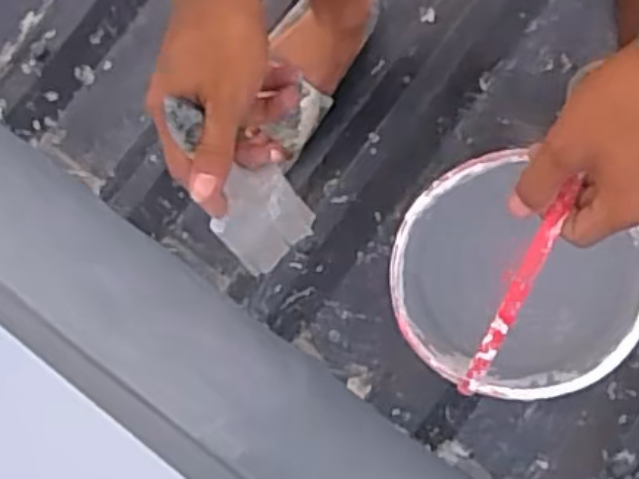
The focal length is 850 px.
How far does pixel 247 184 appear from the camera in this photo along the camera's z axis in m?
0.566

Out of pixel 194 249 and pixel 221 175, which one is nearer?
pixel 221 175

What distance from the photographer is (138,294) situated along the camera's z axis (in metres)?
1.280

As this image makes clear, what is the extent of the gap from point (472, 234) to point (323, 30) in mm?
287

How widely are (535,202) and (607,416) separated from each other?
1.792ft

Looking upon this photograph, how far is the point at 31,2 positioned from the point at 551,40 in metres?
0.672

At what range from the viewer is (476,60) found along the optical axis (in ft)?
3.331

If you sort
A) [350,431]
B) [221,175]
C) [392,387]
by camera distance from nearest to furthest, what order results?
[221,175]
[392,387]
[350,431]

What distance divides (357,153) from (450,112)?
12.5cm

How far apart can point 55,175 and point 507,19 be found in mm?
764

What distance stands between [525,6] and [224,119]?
0.650 m

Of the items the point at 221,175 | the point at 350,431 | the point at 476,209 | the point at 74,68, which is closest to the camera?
the point at 221,175

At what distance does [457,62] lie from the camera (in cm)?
101.4

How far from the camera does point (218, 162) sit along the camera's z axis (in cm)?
49.9

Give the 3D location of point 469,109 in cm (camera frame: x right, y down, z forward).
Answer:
(18.0, -15.7, 101.5)

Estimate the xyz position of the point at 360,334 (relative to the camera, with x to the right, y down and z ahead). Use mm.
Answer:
(49, 112, 999)

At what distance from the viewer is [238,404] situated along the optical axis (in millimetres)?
1218

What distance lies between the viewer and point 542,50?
3.335 ft

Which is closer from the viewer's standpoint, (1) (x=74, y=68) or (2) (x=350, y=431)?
(1) (x=74, y=68)

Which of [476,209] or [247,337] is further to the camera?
[247,337]

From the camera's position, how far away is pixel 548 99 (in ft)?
3.292

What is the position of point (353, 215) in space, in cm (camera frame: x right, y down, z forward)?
(4.0, -2.9, 100.5)

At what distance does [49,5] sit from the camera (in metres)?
1.117
